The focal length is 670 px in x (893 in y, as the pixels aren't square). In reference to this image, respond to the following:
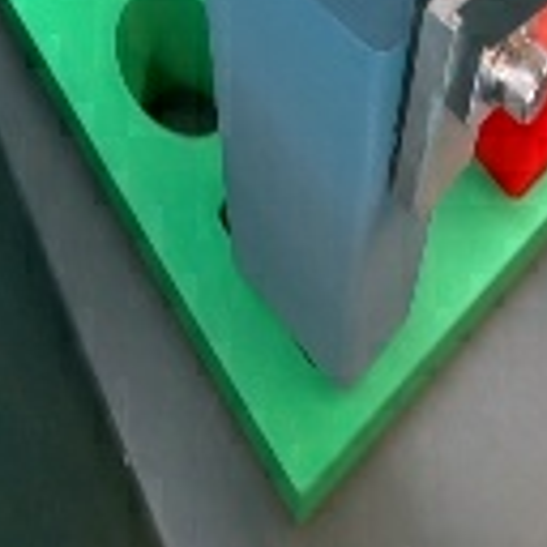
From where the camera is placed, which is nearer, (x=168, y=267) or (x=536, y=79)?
(x=536, y=79)

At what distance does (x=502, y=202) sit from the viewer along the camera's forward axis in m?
0.214

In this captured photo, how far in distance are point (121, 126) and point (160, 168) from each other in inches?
0.74

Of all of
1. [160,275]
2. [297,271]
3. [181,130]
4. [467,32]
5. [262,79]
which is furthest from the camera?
[181,130]

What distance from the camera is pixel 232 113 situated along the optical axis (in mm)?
164

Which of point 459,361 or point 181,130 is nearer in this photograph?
point 459,361

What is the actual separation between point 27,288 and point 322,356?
11.4 centimetres

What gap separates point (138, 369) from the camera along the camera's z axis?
0.830ft

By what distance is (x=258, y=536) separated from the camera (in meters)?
0.234

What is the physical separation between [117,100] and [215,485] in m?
0.106

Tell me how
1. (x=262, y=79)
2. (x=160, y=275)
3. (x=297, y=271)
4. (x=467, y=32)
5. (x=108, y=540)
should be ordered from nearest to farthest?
(x=467, y=32) → (x=262, y=79) → (x=297, y=271) → (x=108, y=540) → (x=160, y=275)

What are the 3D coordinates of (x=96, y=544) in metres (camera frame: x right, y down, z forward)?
(-0.052, 0.059, 0.200)

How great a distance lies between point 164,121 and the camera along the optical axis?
11.29 inches

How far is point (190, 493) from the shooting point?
239 millimetres

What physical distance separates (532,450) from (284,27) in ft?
0.542

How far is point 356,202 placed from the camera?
0.471ft

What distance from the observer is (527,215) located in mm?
212

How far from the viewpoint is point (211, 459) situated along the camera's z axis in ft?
0.795

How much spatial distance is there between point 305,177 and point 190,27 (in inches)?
4.90

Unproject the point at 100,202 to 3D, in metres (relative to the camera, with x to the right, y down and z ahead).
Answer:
(-0.071, -0.022, 0.274)

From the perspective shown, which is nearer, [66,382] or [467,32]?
[467,32]

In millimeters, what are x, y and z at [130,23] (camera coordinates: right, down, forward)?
(-54, -71, 248)

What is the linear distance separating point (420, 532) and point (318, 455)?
0.062 m
